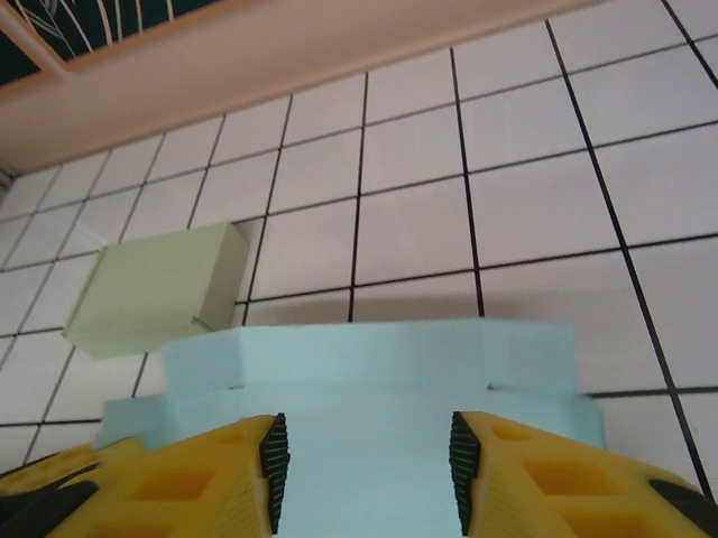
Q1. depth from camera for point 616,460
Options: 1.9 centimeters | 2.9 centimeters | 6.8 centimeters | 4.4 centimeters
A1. 6.8 centimeters

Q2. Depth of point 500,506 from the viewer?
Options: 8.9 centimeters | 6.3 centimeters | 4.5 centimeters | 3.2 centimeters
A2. 6.3 centimeters

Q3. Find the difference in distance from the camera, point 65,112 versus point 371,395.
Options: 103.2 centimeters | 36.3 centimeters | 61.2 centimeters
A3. 36.3 centimeters

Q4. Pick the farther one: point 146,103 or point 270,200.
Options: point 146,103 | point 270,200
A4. point 146,103

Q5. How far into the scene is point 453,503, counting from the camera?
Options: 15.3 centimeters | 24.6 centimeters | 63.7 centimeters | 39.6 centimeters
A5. 24.6 centimeters

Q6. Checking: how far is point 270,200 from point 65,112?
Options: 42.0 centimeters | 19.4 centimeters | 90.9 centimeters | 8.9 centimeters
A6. 42.0 centimeters

